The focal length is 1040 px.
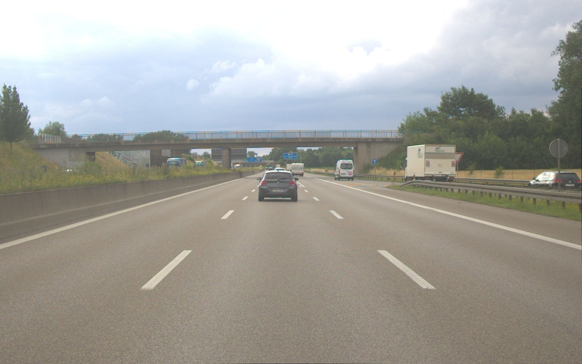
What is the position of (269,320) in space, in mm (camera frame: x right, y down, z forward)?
(-200, 1417, 10458)

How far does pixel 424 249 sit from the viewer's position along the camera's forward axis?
1986 cm

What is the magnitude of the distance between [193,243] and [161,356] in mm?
12699

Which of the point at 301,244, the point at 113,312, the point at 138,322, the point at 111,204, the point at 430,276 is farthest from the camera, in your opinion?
the point at 111,204

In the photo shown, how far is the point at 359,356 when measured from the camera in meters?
8.57

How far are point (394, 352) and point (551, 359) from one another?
1.27 metres

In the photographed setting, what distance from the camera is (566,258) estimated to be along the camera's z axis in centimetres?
1784

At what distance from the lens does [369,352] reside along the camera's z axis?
342 inches

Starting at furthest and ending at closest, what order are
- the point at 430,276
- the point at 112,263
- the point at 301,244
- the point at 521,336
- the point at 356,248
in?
1. the point at 301,244
2. the point at 356,248
3. the point at 112,263
4. the point at 430,276
5. the point at 521,336

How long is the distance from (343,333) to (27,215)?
15605mm

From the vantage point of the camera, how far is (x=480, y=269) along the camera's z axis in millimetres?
15922

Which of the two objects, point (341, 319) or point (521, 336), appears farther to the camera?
point (341, 319)

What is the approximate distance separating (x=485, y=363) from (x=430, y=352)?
609 mm

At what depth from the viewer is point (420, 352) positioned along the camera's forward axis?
8737 millimetres

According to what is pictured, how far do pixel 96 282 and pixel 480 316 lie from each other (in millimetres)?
5515

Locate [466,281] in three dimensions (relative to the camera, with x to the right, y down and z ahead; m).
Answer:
(2.43, 1.39, 14.16)

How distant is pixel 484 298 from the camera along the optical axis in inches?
487

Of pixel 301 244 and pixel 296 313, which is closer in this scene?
pixel 296 313

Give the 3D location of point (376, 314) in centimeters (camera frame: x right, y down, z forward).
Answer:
(91, 141, 1080)

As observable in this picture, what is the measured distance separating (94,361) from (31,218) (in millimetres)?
16585

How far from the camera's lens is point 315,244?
20.9 metres

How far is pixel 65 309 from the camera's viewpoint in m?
11.2
